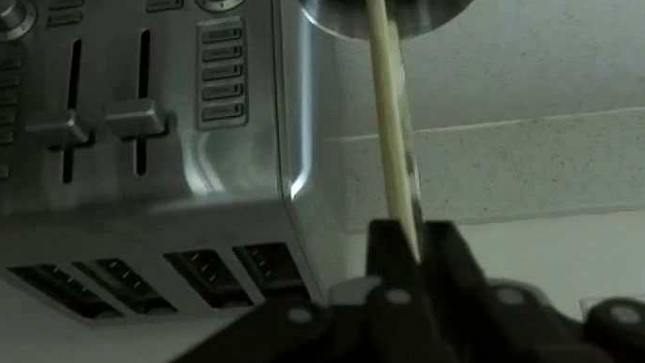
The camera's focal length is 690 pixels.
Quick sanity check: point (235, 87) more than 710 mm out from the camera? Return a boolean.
False
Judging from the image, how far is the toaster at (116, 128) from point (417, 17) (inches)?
7.3 in.
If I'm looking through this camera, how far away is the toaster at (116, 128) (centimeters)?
39.4 cm.
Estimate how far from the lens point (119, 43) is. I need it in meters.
0.434 m.
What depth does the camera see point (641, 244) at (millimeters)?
652 mm.
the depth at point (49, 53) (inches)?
17.3 in.
